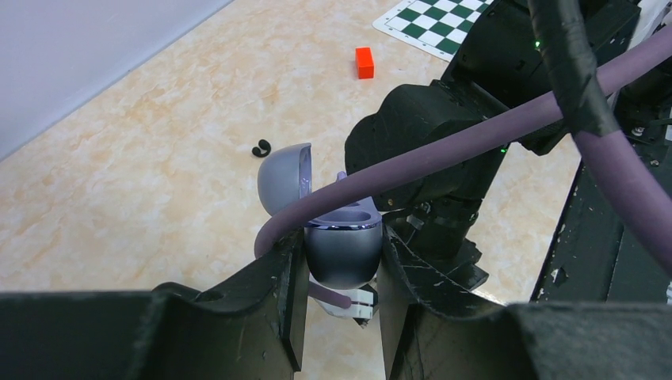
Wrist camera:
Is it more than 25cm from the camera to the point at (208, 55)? yep
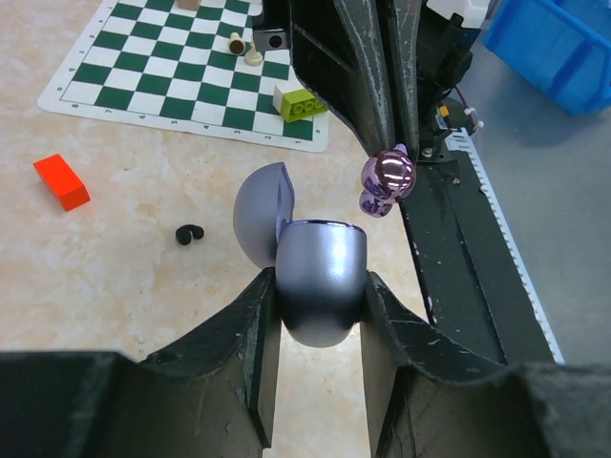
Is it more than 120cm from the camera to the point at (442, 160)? nope
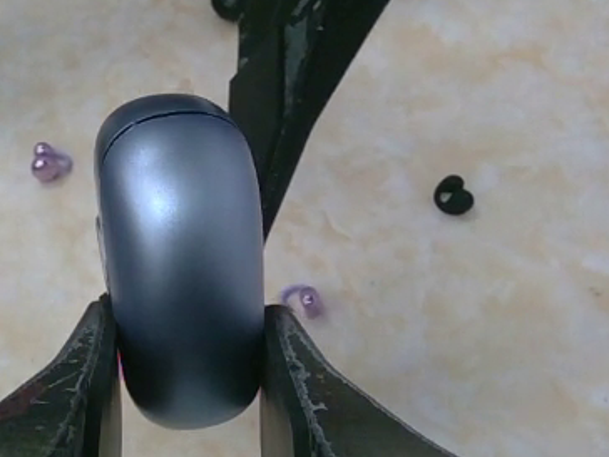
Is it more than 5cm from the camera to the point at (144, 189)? yep
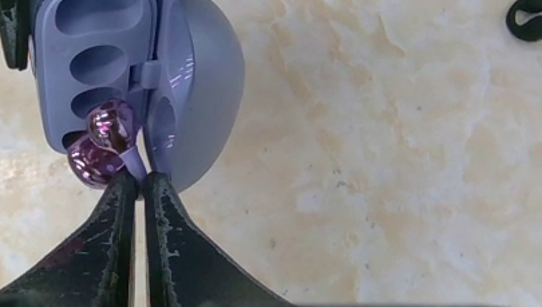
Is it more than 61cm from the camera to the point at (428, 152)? nope
